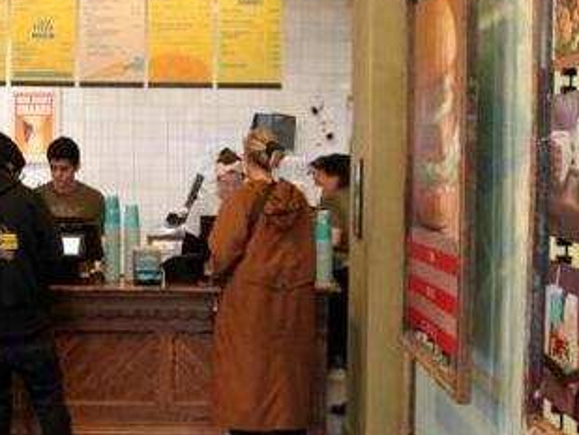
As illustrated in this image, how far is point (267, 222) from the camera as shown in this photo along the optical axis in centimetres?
564

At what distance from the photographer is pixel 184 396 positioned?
20.8ft

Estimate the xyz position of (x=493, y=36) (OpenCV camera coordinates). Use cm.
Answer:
(66, -59, 400)

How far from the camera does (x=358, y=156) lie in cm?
620

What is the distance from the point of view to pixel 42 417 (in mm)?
5652

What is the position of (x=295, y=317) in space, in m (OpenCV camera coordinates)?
(0.03, 0.47, 5.74)

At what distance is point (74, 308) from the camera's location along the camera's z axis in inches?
248

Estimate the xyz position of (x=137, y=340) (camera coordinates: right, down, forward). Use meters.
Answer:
(-0.78, 0.63, 6.34)

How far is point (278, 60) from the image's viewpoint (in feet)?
25.6

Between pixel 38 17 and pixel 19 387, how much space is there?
2545 millimetres

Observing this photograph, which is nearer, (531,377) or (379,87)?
(531,377)

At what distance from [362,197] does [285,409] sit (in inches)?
45.0

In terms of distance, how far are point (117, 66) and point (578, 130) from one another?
542 centimetres

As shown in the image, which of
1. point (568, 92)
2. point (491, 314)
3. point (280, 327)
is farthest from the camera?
point (280, 327)

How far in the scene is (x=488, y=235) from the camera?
405 centimetres

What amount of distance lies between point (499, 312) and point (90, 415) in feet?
10.0

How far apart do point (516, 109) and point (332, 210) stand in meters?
4.34

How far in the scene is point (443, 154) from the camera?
4.22 metres

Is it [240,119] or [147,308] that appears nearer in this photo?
[147,308]

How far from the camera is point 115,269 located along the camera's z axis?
258 inches

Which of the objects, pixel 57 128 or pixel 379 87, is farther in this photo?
pixel 57 128

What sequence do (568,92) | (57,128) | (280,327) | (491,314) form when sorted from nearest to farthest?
1. (568,92)
2. (491,314)
3. (280,327)
4. (57,128)

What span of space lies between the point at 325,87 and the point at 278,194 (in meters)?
7.07
